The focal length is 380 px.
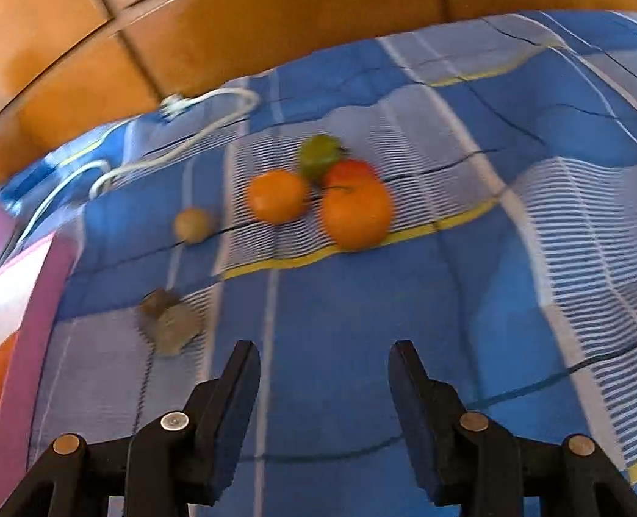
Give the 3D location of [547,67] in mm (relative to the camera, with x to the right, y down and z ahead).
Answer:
(187, -155, 236)

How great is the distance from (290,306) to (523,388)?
0.385 feet

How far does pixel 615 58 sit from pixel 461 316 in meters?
0.321

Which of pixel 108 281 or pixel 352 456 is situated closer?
pixel 352 456

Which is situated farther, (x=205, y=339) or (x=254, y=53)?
(x=254, y=53)

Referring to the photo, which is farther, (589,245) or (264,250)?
(264,250)

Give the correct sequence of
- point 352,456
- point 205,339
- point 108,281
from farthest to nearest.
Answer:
point 108,281, point 205,339, point 352,456

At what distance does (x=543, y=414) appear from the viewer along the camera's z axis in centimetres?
10.7

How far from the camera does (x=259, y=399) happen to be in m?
0.159

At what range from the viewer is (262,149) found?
29.0 centimetres

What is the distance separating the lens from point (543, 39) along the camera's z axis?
0.881 ft

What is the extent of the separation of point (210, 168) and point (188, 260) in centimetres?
8.8

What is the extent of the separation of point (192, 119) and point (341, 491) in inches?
14.91

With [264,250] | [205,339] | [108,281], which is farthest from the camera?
[108,281]

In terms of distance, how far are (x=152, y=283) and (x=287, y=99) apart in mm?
216

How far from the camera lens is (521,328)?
126mm

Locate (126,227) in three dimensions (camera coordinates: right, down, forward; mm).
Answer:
(-165, -26, 292)

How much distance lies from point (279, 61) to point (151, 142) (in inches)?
7.38

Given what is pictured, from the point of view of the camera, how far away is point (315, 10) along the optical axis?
1.238ft

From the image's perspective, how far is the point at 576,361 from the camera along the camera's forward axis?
0.372 ft

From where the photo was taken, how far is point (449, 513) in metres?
0.099

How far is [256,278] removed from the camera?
0.212m

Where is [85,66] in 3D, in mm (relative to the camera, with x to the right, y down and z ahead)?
(-317, -257, 387)
